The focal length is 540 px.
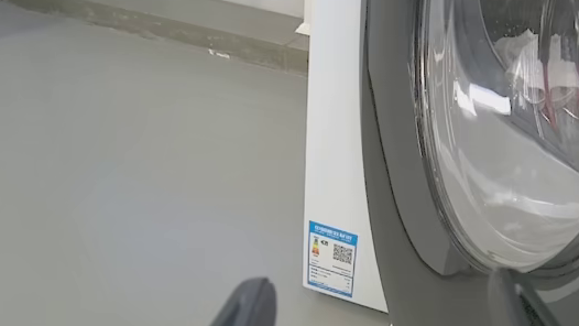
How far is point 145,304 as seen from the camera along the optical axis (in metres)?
0.696

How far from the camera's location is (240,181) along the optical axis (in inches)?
36.69

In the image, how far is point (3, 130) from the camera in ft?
3.546

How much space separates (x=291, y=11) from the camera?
53.33 inches

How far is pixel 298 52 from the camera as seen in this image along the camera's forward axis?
1222 mm

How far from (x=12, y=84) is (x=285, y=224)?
76.3cm

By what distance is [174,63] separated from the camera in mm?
1356

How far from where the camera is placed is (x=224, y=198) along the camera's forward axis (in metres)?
0.889

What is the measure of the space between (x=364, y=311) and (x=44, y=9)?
128.7 centimetres

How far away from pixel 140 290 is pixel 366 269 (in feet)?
0.951

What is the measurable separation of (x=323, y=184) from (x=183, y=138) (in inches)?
20.53

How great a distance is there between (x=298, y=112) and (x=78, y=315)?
61.2cm

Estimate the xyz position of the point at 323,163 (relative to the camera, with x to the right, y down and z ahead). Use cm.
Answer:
(3.7, 0.1, 58.9)

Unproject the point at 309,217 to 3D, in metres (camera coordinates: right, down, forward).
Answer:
(0.024, 0.064, 0.630)

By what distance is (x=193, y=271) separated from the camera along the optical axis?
0.746 m

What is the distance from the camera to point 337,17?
0.500 metres

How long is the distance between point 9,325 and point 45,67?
81.8 cm

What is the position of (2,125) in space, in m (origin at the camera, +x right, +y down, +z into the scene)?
(-0.520, -0.067, 1.104)
